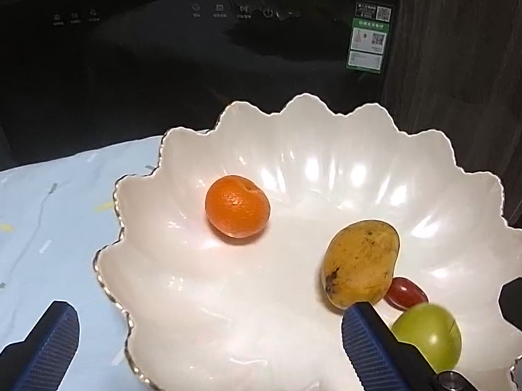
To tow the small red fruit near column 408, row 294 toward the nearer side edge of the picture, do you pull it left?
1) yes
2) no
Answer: 2) no
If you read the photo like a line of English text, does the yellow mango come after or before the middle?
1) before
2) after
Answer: 2) after
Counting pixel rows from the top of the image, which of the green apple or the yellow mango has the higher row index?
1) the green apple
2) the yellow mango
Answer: 1) the green apple
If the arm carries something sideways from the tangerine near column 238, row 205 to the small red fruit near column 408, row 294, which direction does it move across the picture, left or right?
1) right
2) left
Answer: 1) right
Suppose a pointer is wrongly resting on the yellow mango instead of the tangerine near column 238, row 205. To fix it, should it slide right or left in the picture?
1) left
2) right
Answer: 1) left
